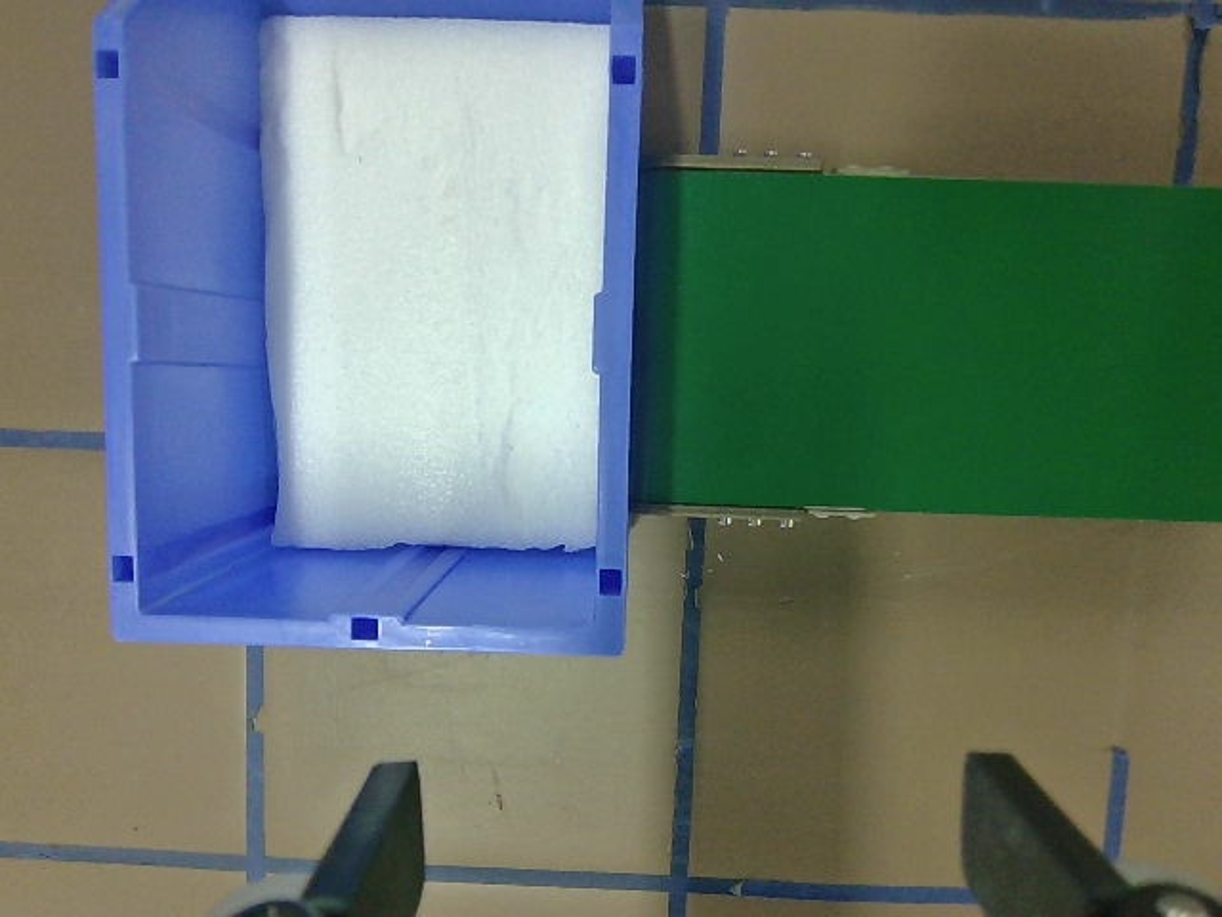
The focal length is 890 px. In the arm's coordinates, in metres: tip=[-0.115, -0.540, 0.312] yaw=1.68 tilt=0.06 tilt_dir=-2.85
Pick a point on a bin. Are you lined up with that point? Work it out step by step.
Bin: pixel (182, 289)
Going straight down, the gripper lands at: (650, 533)
Gap right in the image: about -0.196 m
Gap up in the image: about 0.122 m
Image right, in the arm's axes = (cos(yaw), sin(yaw)) = (cos(1.68), sin(1.68)) = (-0.109, 0.994)
Image up, in the arm's axes = (-sin(yaw), cos(yaw)) = (-0.994, -0.109)
Move = gap right * image right + gap up * image up = -0.196 * (-0.109, 0.994) + 0.122 * (-0.994, -0.109) = (-0.100, -0.208) m
New position = tip + move = (-0.115, -0.540) + (-0.100, -0.208) = (-0.215, -0.748) m
Length of the move = sqrt((-0.100)^2 + (-0.208)^2) = 0.231 m
Lined up (within 0.02 m)? 0.231 >= 0.02, so no
